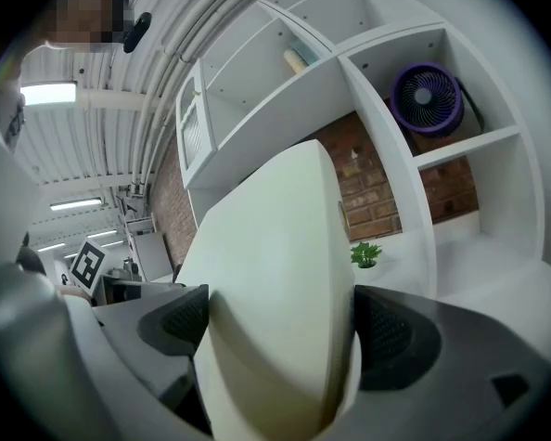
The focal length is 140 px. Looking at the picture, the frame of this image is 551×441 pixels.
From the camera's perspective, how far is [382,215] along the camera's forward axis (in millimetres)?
448

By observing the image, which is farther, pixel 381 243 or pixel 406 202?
pixel 381 243

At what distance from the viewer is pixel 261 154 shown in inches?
21.58

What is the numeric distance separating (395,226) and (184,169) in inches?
36.56

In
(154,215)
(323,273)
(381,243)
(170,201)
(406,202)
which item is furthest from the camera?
(154,215)

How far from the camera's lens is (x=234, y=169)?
1.978ft

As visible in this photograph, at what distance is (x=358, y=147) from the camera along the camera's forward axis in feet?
1.487

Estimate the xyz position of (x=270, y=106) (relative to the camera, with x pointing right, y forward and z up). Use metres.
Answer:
(-0.014, 0.304, 0.295)

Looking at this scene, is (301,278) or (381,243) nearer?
(301,278)

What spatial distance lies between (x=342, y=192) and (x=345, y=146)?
186 millimetres

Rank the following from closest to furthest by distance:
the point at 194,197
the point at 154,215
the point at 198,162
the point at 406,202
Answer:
1. the point at 406,202
2. the point at 198,162
3. the point at 194,197
4. the point at 154,215

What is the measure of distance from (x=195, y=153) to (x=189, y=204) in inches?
43.51

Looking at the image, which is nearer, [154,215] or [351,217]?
[351,217]

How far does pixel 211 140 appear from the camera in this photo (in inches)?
16.15

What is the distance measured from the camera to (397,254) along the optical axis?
0.359 meters

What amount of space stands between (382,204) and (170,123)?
2.363m

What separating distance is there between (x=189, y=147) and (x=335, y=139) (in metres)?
0.633

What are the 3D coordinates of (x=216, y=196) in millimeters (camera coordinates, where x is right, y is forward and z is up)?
(-317, 719, 130)

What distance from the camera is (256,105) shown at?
600 mm

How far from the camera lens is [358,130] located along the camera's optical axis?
43.8 cm

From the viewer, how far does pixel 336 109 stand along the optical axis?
0.358m

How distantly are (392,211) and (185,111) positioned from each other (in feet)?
3.464

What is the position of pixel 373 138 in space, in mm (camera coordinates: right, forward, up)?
(289, 331, 243)
